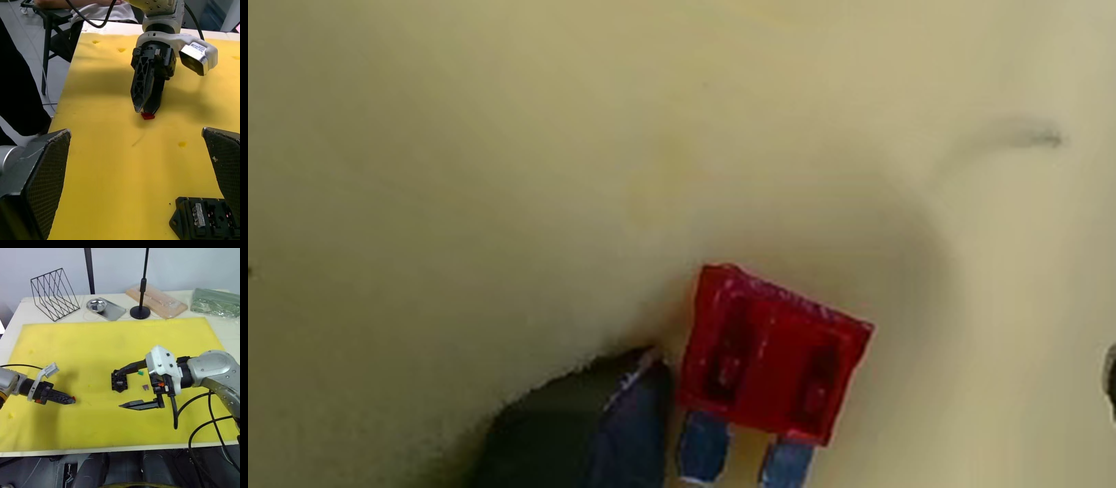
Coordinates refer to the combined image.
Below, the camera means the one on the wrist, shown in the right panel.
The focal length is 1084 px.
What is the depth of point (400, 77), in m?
0.076
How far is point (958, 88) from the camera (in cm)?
12.7
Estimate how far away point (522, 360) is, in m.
0.084
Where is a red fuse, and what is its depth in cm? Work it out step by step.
Position in the image: (769, 363)
Edge pixels: (716, 481), (790, 292)
Apparent size = √((790 − 716)² + (481 − 292)²) = 203 px
Actual size ≈ 1.8 cm
Distance from the camera = focal length × actual size ÷ apparent size = 1084 × 1.8 ÷ 203 = 9.6 cm
